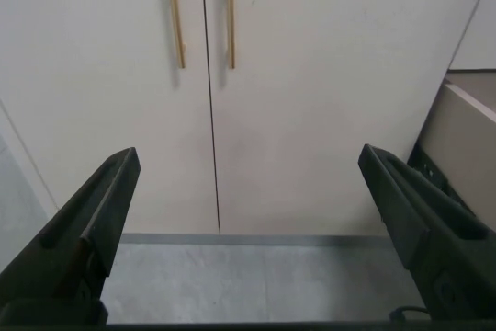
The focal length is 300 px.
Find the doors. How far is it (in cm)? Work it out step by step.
Location: (303, 110)
Edge pixels: (214, 117), (425, 117)
Span in pixels = 425 - 214 = 211 px
Actual span ≈ 38.9 cm
Depth = focal length * actual span / span in pixels = 300 * 38.9 / 211 = 55.3 cm
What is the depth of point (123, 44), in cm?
47.7
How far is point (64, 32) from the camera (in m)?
0.467
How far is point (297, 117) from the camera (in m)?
0.554
